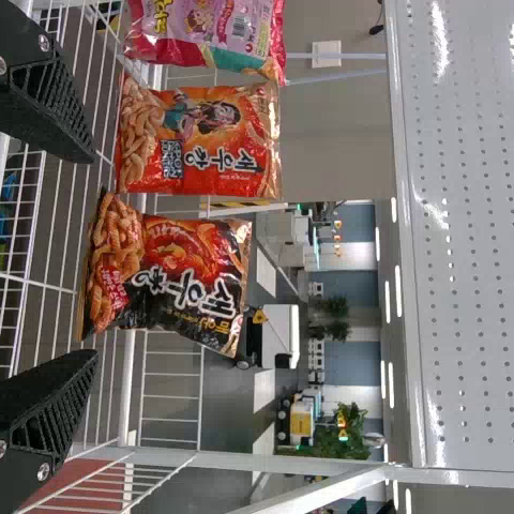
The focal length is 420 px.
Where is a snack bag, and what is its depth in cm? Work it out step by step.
Position in the image: (190, 139)
Edges: (118, 133), (278, 140)
Apparent span = √((278 − 118)² + (140 − 133)²) = 160 px
True span ≈ 20.0 cm
Depth = focal length × true span ÷ apparent span = 420 × 20.0 ÷ 160 = 52.5 cm
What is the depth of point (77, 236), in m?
0.459
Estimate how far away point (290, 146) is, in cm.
174.0
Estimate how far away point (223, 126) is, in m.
0.532
